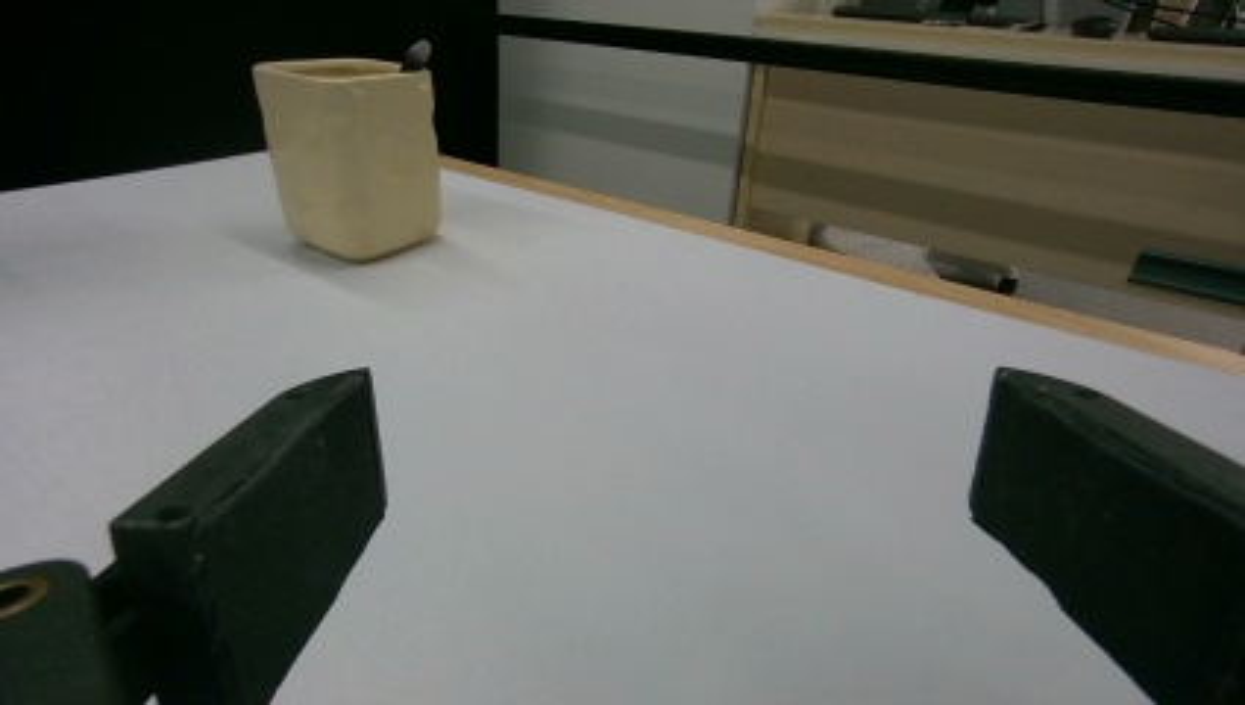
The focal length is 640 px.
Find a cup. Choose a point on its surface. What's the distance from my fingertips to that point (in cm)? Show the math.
Where the fingertips would meet: pixel (671, 389), depth ≈ 11.2 cm
Cup: pixel (350, 157), depth ≈ 36.4 cm
Forward = object depth − fingertip depth = 36.4 − 11.2 = 25.2 cm
Right of the fingertips ≈ -16.4 cm
Down from the fingertips ≈ -11.8 cm
Total distance = √(forward² + right² + down²) = √(25.2² + (-16.4)² + (-11.8)²) = 32.3 cm
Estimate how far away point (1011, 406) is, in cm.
8.7
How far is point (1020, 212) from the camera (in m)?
1.259
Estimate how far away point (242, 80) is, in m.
1.054
